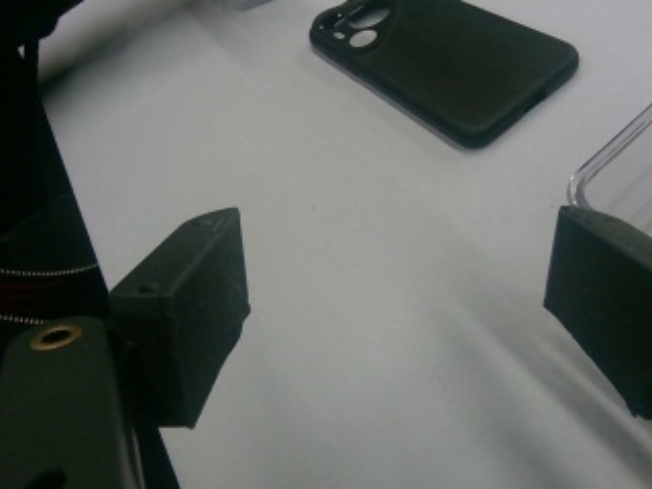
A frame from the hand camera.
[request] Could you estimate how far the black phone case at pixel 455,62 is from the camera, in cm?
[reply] 23.2 centimetres.
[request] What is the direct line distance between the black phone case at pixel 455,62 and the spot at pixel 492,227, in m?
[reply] 0.102 metres
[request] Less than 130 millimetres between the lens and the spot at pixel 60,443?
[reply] Yep.
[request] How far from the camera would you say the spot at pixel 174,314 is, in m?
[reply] Its depth is about 0.071 metres.
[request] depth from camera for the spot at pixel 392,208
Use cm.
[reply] Close to 20.9 centimetres.
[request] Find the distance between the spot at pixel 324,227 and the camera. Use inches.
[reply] Depth: 8.6 inches.
